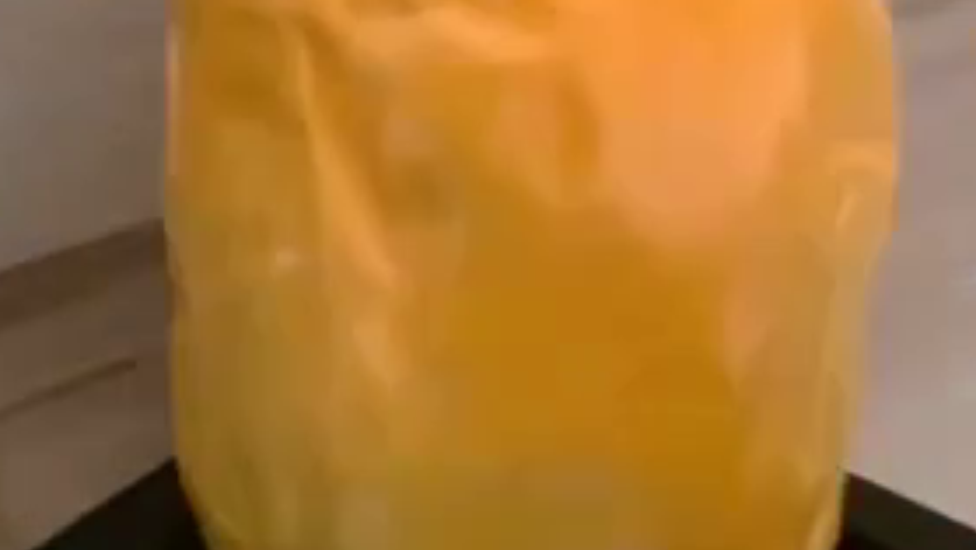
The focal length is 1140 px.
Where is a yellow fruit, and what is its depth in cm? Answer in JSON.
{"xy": [515, 271], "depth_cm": 6.6}
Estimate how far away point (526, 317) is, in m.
0.066
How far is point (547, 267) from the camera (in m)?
0.065
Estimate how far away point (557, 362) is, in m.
0.067
